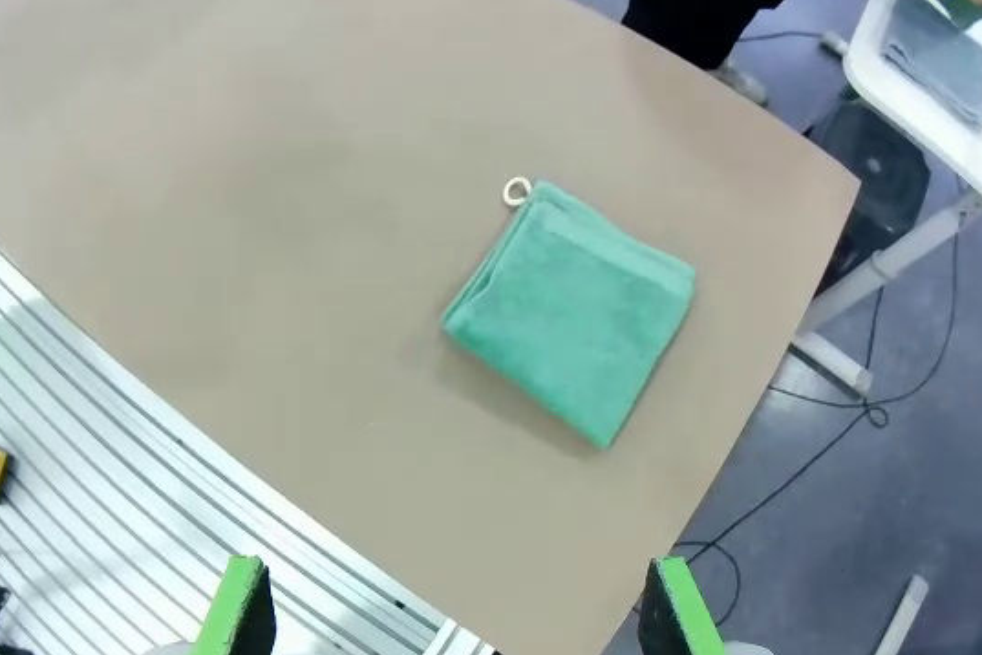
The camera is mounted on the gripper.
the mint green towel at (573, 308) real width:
17.1 cm
